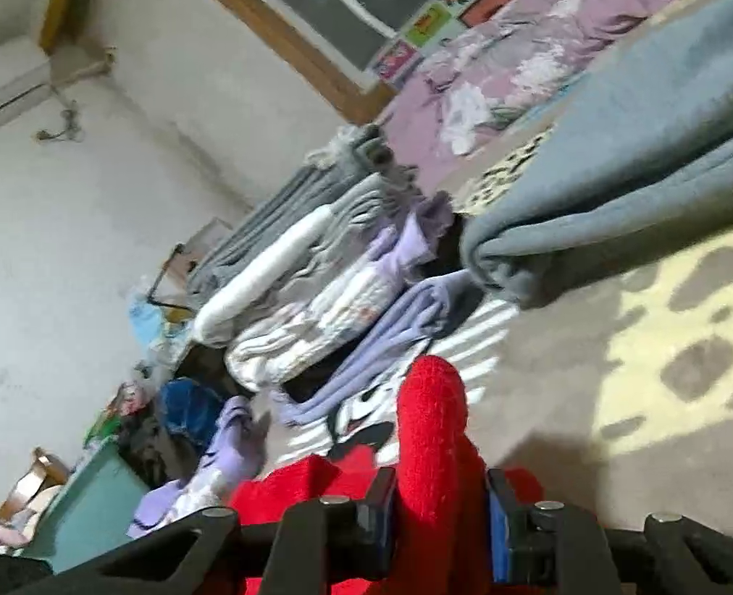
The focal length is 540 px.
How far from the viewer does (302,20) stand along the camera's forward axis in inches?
67.97

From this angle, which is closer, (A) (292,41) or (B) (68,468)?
(B) (68,468)

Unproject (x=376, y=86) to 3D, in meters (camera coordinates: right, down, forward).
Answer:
(0.017, -0.723, 1.753)

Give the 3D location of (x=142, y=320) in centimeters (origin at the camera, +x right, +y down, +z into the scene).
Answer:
(-79.0, 6.4, 178.2)

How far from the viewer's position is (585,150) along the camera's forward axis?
0.775 feet

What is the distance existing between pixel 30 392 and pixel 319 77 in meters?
1.460

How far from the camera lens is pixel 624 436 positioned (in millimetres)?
158

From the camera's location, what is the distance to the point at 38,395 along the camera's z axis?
5.093ft

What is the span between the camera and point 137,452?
1.275 m

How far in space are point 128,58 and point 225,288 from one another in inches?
87.23

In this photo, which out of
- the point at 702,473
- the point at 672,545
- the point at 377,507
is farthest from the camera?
the point at 702,473

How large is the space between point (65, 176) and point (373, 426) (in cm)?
210.3

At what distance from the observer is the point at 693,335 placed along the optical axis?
0.165 meters

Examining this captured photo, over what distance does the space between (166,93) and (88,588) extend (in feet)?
8.113

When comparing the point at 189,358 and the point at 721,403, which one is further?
the point at 189,358

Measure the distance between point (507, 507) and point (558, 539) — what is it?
0.017 metres

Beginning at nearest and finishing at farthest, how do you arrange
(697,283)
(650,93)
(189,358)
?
(697,283) < (650,93) < (189,358)

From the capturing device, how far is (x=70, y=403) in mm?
1602

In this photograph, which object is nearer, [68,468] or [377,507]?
[377,507]

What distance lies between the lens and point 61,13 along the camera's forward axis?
196.5 centimetres

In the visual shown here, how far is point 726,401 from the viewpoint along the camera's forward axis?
0.427 ft

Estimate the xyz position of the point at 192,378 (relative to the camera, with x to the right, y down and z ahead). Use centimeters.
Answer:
(-49.3, 21.8, 145.2)

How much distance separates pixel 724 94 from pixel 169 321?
1811 mm
